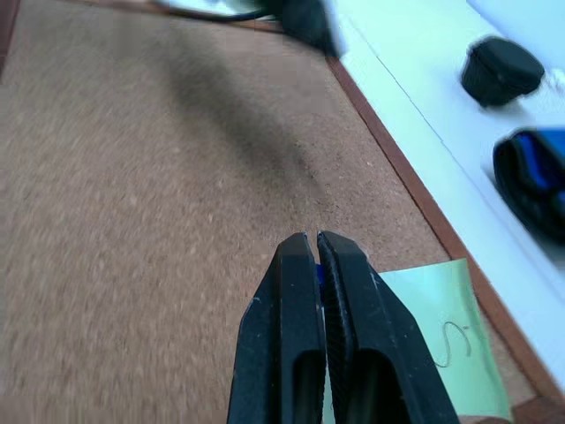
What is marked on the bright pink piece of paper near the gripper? The paper is pale green, not pink; it has a curved line.
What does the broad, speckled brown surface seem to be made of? Cork
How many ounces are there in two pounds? 32 ounces
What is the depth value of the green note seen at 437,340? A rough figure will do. roughly 18 cm
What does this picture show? A dark two-fingered gripper is over a framed cork board with a pale green paper note on it, with some dark items on a white surface to the right.
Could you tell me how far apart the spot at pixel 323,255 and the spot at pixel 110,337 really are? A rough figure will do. roughly 10 cm
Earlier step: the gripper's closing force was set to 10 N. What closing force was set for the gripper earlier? The closing force was set to 10 N.
